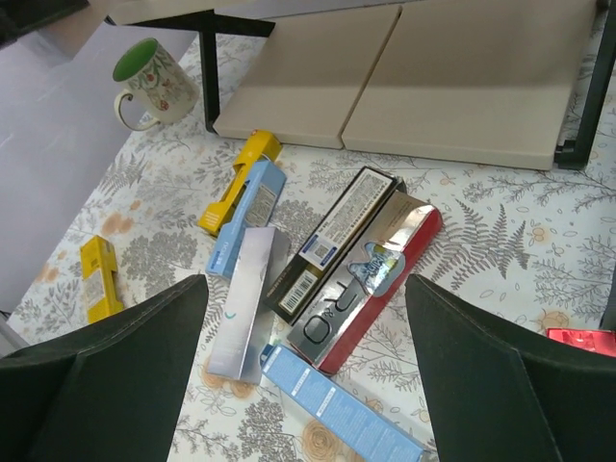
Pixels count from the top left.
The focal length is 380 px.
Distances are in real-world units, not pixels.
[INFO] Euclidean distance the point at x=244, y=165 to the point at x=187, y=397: 29.7 centimeters
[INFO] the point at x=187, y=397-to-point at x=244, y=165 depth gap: 8.3 centimeters
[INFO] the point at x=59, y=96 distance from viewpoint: 68.6 centimeters
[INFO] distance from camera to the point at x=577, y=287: 31.3 centimeters
